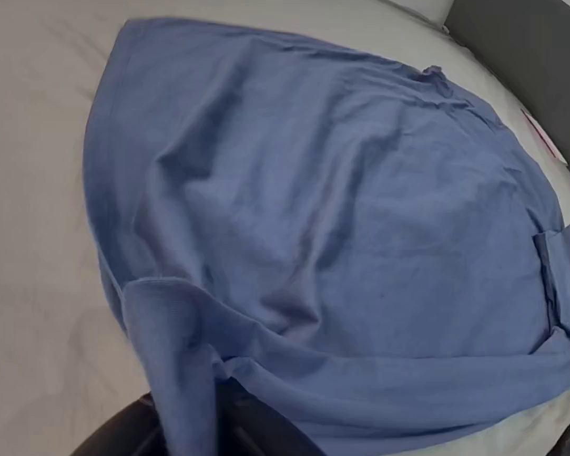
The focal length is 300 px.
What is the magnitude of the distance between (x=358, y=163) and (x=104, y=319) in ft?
0.688

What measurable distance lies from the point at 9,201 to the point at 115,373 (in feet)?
0.416

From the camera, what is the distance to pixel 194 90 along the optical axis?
0.231 metres

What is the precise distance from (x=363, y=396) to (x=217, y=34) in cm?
38.7

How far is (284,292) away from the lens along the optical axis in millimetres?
163

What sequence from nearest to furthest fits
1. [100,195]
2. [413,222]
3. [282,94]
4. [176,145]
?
[100,195] < [176,145] < [413,222] < [282,94]

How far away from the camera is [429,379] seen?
17.7 cm

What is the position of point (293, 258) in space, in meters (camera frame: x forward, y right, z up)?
(0.176, 0.005, -0.018)

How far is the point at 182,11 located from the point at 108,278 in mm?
408

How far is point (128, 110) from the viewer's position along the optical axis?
0.194 metres

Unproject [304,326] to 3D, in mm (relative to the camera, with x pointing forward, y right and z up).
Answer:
(160, 12, -54)

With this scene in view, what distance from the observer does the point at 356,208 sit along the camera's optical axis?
0.713ft

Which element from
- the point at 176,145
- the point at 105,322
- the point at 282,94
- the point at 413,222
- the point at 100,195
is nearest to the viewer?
the point at 105,322

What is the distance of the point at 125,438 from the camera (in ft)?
0.182

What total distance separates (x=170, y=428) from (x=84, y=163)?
0.166 meters

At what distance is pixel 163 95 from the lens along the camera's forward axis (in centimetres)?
21.5

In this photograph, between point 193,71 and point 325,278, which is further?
point 193,71

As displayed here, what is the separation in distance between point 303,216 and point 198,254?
74 mm

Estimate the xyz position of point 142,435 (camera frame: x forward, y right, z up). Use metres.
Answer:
(0.059, -0.034, -0.055)

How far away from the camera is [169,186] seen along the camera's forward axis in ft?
0.546

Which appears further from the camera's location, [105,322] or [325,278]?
[325,278]

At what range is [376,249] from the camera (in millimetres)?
208

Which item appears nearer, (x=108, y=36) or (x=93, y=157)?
(x=93, y=157)
